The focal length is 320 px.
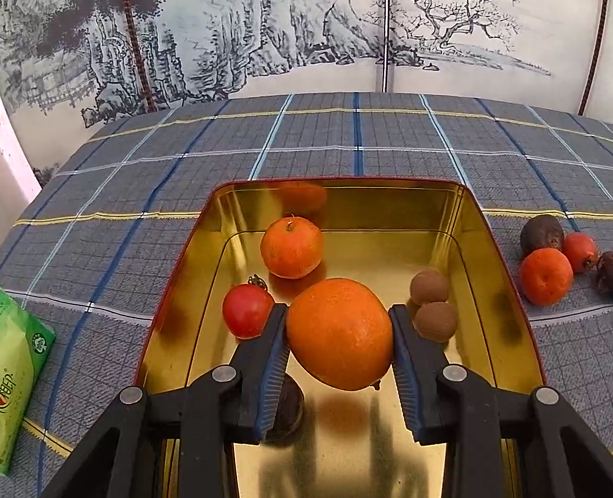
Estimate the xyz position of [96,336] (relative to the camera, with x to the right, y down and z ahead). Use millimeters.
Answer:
(-154, 64, 189)

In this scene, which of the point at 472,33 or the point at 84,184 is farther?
the point at 472,33

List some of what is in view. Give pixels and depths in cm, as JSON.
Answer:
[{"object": "red tomato", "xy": [248, 310], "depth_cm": 16.9}, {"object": "gold tin", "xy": [507, 294], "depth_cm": 13.7}]

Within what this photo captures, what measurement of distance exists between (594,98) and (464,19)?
387 millimetres

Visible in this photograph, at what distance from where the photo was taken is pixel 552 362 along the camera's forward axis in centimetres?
14.5

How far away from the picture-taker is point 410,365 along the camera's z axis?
0.265 feet

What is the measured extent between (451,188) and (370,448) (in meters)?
0.168

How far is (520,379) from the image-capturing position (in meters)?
0.117

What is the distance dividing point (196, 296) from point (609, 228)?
1.222 ft

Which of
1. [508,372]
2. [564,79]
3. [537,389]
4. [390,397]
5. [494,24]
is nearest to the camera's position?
[537,389]

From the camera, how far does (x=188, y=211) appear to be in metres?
0.278

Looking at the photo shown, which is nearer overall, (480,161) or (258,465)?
(258,465)

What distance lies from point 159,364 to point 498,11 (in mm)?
713

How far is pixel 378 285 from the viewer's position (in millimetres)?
204

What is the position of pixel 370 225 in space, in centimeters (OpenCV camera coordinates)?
(4.7, -1.7, 23.2)

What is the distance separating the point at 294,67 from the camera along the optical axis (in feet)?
1.766

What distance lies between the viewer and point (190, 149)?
365mm

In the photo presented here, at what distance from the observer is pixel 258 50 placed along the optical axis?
0.510 metres
